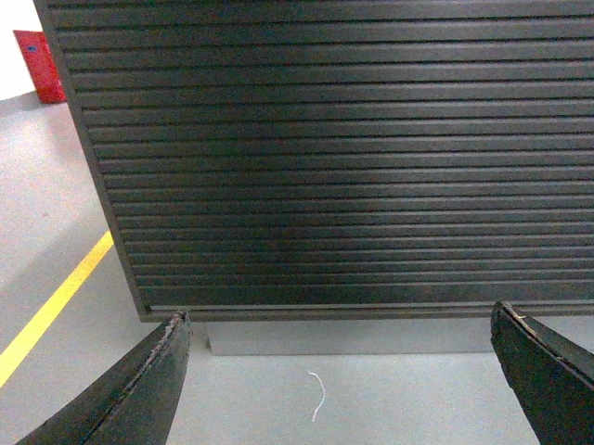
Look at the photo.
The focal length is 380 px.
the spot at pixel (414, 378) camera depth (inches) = 28.8
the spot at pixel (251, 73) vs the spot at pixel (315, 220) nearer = spot at pixel (251, 73)
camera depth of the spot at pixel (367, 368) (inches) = 29.8
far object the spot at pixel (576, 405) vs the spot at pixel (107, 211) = spot at pixel (107, 211)
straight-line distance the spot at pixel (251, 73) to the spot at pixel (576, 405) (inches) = 17.1
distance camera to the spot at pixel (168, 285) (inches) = 23.2
